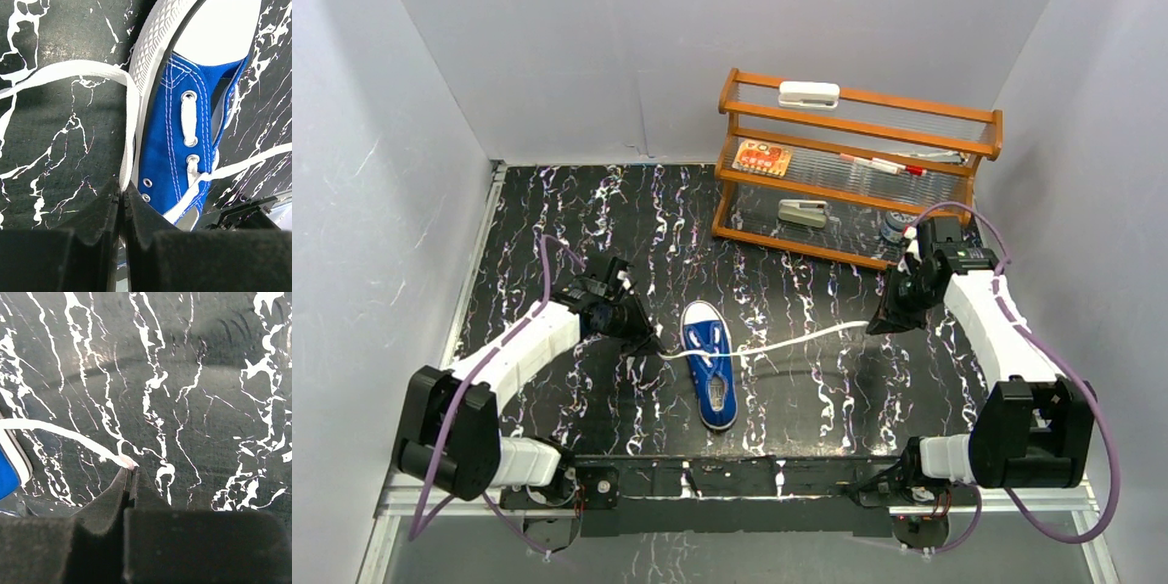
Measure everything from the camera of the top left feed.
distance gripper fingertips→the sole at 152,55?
approx. 7.6 cm
